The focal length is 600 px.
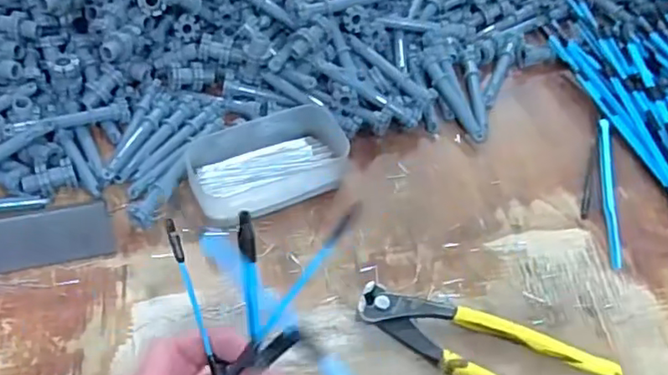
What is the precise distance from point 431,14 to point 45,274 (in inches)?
16.31

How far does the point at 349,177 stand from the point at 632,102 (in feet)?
0.824

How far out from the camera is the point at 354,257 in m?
0.433

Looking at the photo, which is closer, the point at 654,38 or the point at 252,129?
the point at 252,129

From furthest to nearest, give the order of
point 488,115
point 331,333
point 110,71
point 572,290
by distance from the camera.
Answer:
point 488,115 → point 110,71 → point 572,290 → point 331,333

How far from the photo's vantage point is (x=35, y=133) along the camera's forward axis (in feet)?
1.437

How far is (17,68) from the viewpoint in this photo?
0.459 meters

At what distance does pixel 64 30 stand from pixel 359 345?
0.356 metres

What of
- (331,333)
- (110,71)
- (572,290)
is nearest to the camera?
(331,333)

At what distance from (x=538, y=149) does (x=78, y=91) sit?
39.0 cm

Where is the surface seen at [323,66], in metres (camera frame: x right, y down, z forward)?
(-0.009, -0.098, 0.492)

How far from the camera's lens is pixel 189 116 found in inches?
19.23

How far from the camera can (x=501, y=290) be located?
0.430 m

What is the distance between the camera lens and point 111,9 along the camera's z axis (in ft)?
1.642

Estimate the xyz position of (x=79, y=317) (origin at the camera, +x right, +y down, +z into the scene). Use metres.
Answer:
(-0.168, 0.086, 0.379)

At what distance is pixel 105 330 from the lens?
1.236ft

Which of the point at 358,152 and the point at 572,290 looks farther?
the point at 358,152

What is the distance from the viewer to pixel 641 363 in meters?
0.406

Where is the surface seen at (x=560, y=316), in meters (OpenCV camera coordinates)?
(0.153, 0.089, 0.422)

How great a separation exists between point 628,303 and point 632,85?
0.203 m

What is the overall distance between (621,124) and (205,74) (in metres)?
0.353

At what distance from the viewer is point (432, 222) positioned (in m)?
0.460

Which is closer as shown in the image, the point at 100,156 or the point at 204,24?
the point at 100,156
